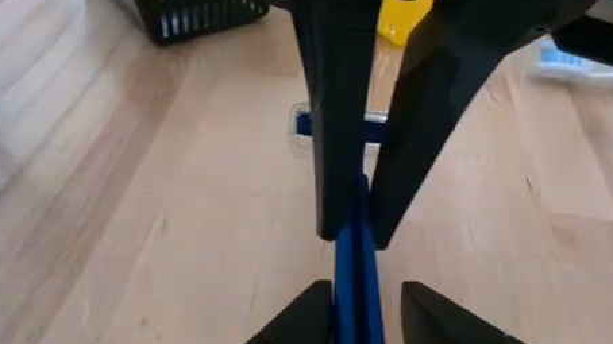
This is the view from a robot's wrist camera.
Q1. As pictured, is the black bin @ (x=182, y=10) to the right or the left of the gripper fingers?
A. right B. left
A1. B.

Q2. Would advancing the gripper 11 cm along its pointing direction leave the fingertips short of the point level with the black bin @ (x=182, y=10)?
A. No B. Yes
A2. B.

